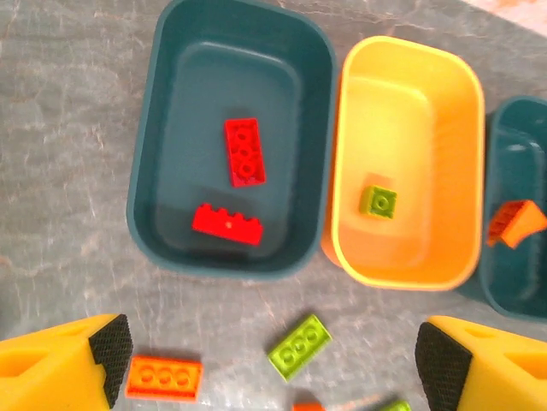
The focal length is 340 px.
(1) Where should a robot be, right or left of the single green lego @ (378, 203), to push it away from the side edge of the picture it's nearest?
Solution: right
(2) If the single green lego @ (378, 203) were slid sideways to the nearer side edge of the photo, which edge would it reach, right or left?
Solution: right
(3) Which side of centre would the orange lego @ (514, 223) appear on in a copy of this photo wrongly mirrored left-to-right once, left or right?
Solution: left
